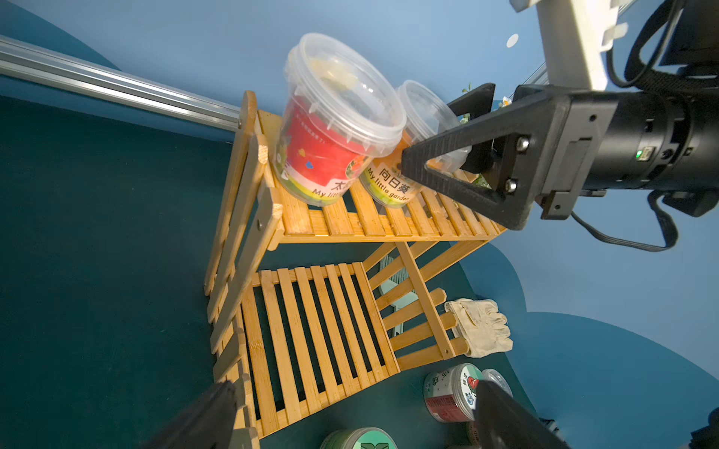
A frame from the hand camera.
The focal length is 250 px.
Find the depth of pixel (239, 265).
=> Maybe 19.3 cm.
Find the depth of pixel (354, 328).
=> Maybe 44.9 cm.
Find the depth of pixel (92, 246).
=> Maybe 31.4 cm.
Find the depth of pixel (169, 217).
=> Maybe 37.6 cm.
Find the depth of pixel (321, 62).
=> Maybe 12.9 cm.
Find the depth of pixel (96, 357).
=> Maybe 27.2 cm.
